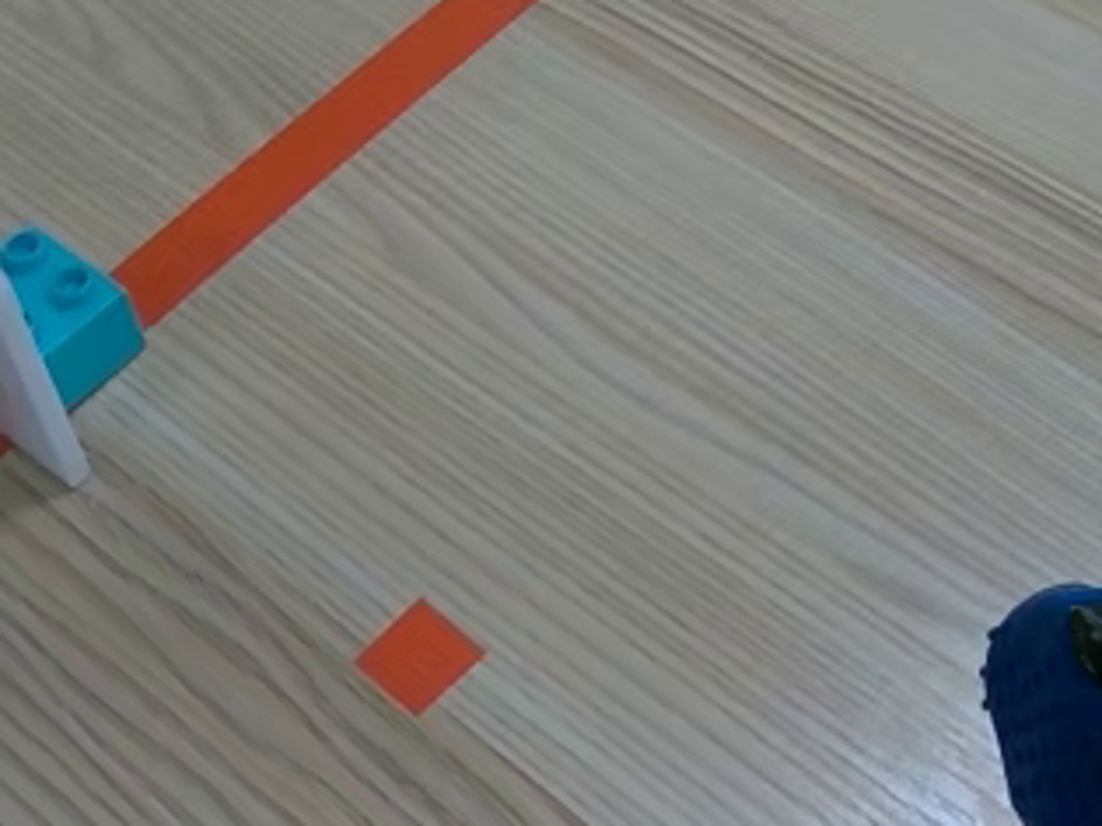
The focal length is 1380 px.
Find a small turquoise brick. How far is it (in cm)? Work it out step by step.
Position in the image: (75, 306)
Endpoints: (40, 229), (107, 378)
Size in the image = sqrt((107 - 40)^2 + (378 - 229)^2) = 163 px
Physical size ≈ 3.6 cm
Distance from the camera = focal length * physical size / size in the image = 1380 * 3.6 / 163 = 30.5 cm
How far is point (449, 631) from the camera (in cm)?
28.6
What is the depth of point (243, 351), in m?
0.317
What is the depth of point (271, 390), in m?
0.313
